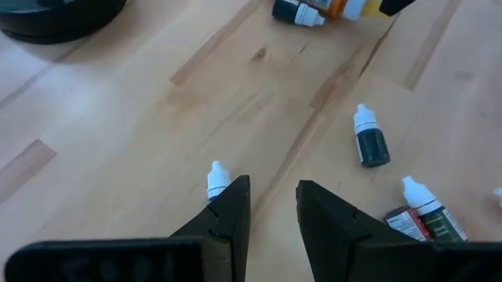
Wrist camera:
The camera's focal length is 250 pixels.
- Hey, is the hand aimed at the vial at (216, 179) to within about 0.9 inches? Yes or no?
- No
- how far do I still have to push forward to be even with the vial at (216, 179)
Tell me briefly.
- 2.1 inches along the approach axis.
